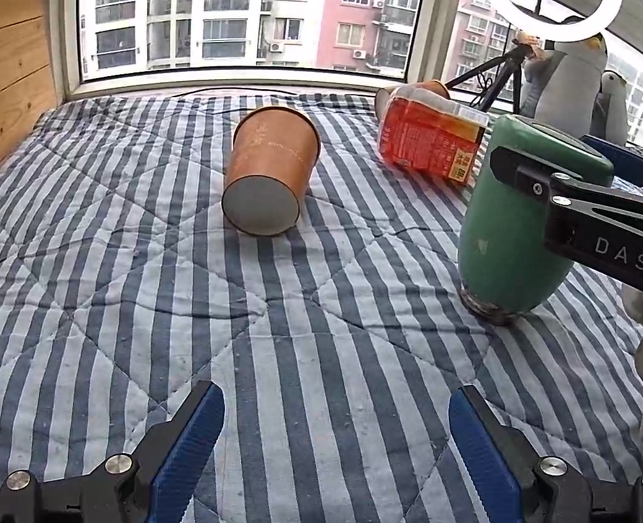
### Let me know the depth of pixel column 351, row 55. Use mm. Digits only.
664

### The striped bed located at column 138, row 296 is how far from the camera? Use mm. Digits only.
208

### Pixel column 392, row 238 or pixel column 18, row 400: which one is farther away from the camera?
pixel column 392, row 238

### Locate an orange paper cup and estimate the distance from the camera (mm).
column 271, row 178, 234 mm

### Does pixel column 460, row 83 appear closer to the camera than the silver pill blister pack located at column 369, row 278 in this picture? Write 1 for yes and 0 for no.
Not in frame.

